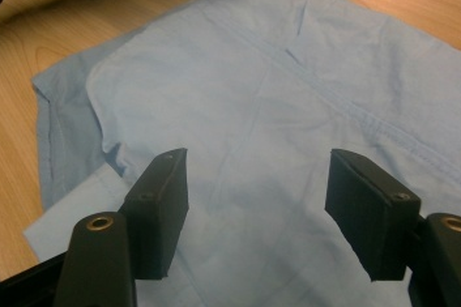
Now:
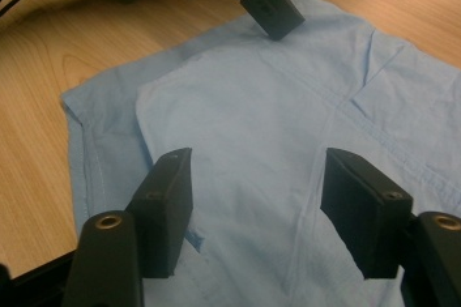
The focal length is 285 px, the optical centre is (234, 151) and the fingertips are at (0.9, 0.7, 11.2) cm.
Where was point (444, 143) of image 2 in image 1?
[368, 80]
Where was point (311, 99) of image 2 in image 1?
[250, 55]
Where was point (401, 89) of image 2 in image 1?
[331, 37]
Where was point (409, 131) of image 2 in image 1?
[337, 73]
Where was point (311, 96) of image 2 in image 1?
[250, 51]
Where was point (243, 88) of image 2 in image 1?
[188, 53]
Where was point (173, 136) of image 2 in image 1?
[120, 101]
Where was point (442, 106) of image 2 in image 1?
[368, 49]
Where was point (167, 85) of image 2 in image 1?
[114, 58]
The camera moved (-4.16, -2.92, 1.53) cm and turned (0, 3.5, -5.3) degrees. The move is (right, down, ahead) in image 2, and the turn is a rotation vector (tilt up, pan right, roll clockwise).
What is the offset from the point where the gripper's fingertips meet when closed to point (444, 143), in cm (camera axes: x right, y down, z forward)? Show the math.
Match in image 1: (368, 80)
Lens distortion: small
Corrected for the turn = (368, 80) rotated by (0, -3.5, 5.3) degrees = (353, 93)
Shift in x = 353 − 444 = -91 px
Pixels from centre = 353 − 234 = 119 px
Depth = (focal length × move right − pixels from centre × move ahead) ÷ shift = (285 × (-4.16) − 119 × 1.53) ÷ (-91) = (-1185.6 − 182.07) ÷ (-91) = -1367.67 ÷ (-91) = 15.0 cm
Right of the camera ≈ 11.2 cm
Down from the camera ≈ -0.5 cm
Offset = (right, down, depth) − fingertips = (11.2, -0.5, 15.0) − (0.9, 0.7, 11.2) = (10.3, -1.2, 3.8) cm
Between the fingers? no
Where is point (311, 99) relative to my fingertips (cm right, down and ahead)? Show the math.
Match in image 1: (250, 55)
Lens distortion: small
Corrected for the turn = (250, 55) rotated by (0, -3.5, 5.3) degrees = (241, 56)
Shift in x = 241 − 311 = -70 px
Pixels from centre = 241 − 234 = 7 px
Depth = (focal length × move right − pixels from centre × move ahead) ÷ shift = (285 × (-4.16) − 7 × 1.53) ÷ (-70) = (-1185.6 − 10.71) ÷ (-70) = -1196.31 ÷ (-70) = 17.1 cm
Right of the camera = (x − centre x) × depth ÷ focal length = (311 − 234) × 17.1 ÷ 285 = 4.6 cm
Down from the camera = (y − centre y) × depth ÷ focal length = (99 − 151) × 17.1 ÷ 285 = -3.1 cm
Offset = (right, down, depth) − fingertips = (4.6, -3.1, 17.1) − (0.9, 0.7, 11.2) = (3.7, -3.8, 5.9) cm
Between the fingers? no
